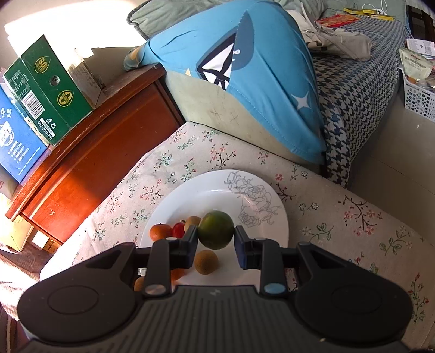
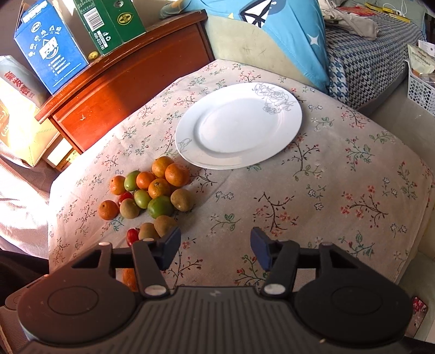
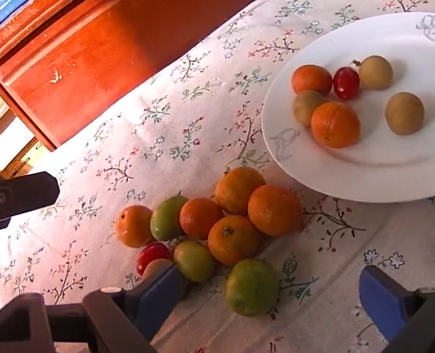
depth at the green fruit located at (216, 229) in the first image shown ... 0.135 m.
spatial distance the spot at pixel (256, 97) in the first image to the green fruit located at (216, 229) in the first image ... 0.167 m.
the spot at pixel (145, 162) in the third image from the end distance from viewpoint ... 0.426 m.
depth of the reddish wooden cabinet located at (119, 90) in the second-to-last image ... 0.420 m.
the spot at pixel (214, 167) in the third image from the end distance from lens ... 0.327 m.
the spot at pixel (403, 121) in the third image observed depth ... 0.215 m.
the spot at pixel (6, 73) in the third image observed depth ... 0.398 m.
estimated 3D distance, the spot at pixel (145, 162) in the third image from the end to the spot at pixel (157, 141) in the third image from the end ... 0.063 m.
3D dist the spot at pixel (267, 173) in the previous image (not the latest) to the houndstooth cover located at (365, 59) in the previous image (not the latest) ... 0.478 m.
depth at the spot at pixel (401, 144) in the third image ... 0.224 m.
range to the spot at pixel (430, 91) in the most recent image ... 0.238 m.
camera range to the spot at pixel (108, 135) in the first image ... 0.375 m.
